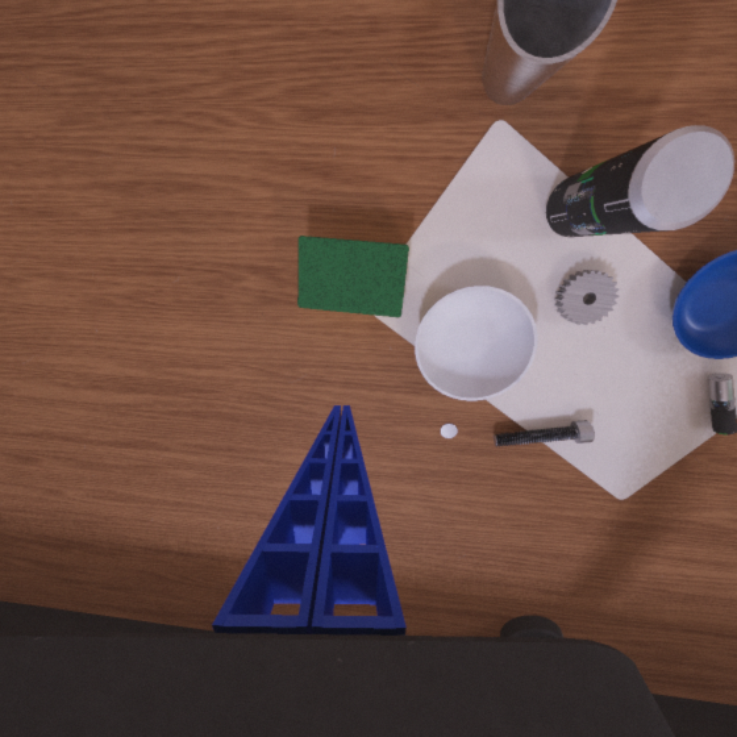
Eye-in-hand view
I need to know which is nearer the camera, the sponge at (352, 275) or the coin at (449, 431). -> sponge
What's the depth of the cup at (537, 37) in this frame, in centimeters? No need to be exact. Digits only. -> 27
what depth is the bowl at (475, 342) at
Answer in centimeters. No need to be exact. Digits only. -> 36
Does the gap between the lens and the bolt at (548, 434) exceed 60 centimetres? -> No.
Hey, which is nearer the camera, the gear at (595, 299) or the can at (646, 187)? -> can
